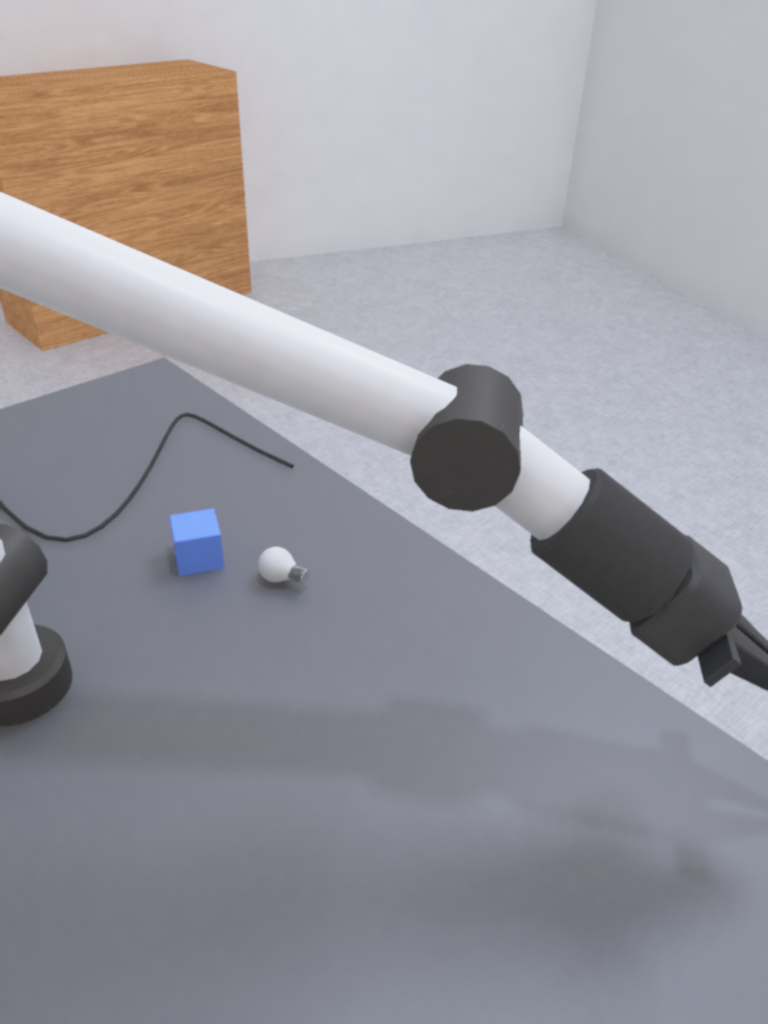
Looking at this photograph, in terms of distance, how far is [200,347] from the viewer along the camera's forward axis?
1.398ft

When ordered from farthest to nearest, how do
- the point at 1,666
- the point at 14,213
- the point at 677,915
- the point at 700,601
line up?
the point at 1,666, the point at 677,915, the point at 700,601, the point at 14,213

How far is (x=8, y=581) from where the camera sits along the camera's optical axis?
55.3 centimetres

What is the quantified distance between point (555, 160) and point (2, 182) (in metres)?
2.57

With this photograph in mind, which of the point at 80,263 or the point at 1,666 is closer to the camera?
the point at 80,263

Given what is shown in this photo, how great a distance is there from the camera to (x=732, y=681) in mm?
1735

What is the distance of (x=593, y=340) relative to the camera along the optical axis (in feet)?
10.16

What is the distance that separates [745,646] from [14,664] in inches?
19.35

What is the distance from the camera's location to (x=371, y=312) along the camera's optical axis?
325.1 centimetres

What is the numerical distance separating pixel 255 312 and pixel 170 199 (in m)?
2.81

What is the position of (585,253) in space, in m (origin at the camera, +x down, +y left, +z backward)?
(-1.226, -0.956, -3.886)

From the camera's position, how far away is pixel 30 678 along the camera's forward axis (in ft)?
1.96

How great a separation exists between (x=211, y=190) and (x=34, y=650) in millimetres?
2791

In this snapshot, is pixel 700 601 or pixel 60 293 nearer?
pixel 60 293

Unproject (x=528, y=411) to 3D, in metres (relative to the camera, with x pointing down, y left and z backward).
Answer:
(-0.325, -0.467, -2.645)

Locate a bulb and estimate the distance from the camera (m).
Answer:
(281,566), 0.722 m

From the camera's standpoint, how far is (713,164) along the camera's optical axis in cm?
321.1

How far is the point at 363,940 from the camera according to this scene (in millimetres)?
487
